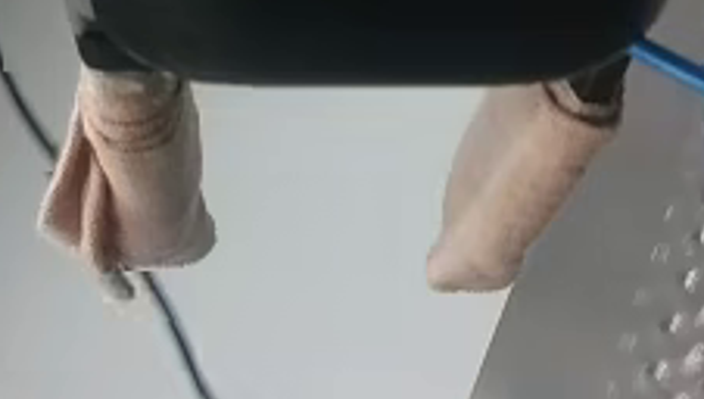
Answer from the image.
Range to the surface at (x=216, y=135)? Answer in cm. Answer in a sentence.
The z-distance from the camera to the surface at (x=216, y=135) is 140 cm.
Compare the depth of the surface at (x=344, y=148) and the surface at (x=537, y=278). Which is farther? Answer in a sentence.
Of the surface at (x=344, y=148) and the surface at (x=537, y=278), the more distant from the viewpoint is the surface at (x=344, y=148).
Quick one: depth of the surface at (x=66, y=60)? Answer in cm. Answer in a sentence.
Looking through the camera, the surface at (x=66, y=60) is about 157 cm away.
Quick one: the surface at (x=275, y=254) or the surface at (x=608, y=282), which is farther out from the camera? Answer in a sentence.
When the surface at (x=608, y=282) and the surface at (x=275, y=254) are compared by camera distance, the farther is the surface at (x=275, y=254).
